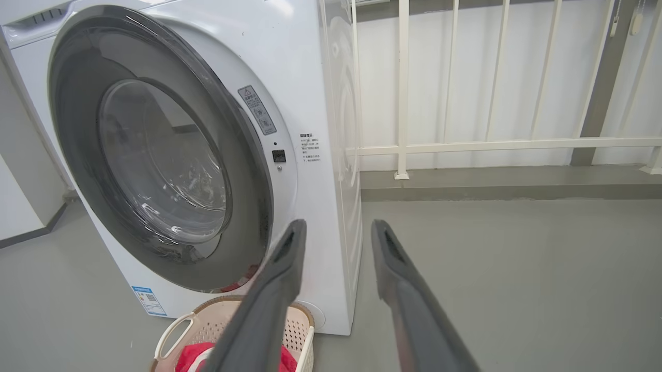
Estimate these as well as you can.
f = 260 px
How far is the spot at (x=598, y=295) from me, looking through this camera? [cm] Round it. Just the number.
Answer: 65
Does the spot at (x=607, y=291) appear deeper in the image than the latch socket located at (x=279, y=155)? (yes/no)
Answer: Yes
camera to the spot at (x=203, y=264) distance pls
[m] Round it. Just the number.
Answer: 0.54
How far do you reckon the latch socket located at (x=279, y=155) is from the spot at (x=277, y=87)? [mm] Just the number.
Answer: 113
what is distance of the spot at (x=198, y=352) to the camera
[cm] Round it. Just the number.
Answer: 50
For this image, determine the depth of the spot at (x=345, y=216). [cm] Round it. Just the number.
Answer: 55
